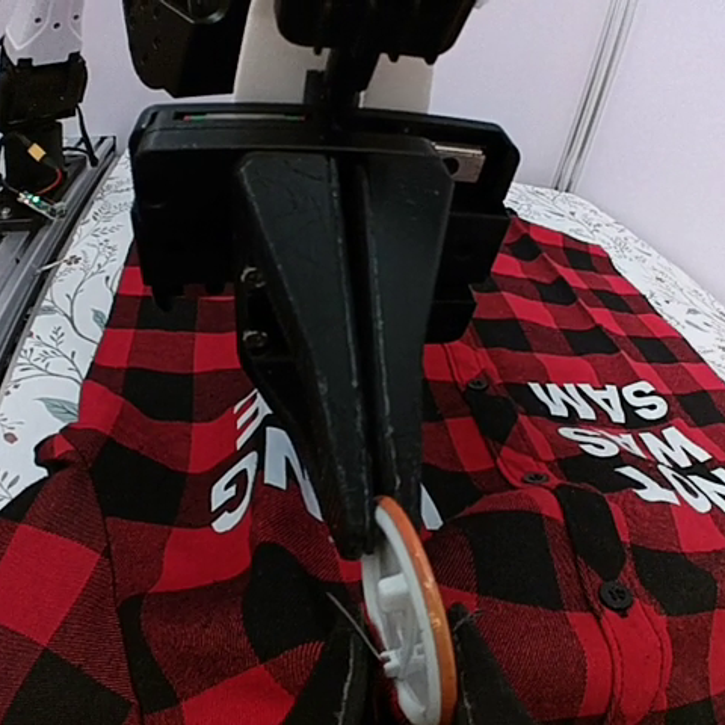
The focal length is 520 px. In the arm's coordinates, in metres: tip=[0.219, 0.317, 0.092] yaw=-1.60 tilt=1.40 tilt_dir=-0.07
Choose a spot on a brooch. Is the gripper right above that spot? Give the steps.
Brooch: at (410, 612)
Spot straight below the gripper: (353, 712)
Error right in the picture ≈ -0.005 m (measured in the arm's xy plane; from this camera angle, the point appears right of the landing spot)
Error up in the picture ≈ -0.011 m (measured in the arm's xy plane; from this camera angle, the point appears above the landing spot)
Picture right, in the arm's axes = (cos(yaw), sin(yaw)) = (cos(-1.60), sin(-1.60)) = (-0.029, -1.000)
Picture up, in the arm's axes = (-sin(yaw), cos(yaw)) = (1.000, -0.029)
Move = error right × picture right + error up × picture up = -0.005 × (-0.029, -1.000) + (-0.011) × (1.000, -0.029) = (-0.011, 0.005) m
New position = tip + move = (0.219, 0.317) + (-0.011, 0.005) = (0.208, 0.322) m
Distance to move = √((-0.011)² + 0.005²) = 0.012 m
Lined up (within 0.02 m)? 0.012 < 0.02, so yes
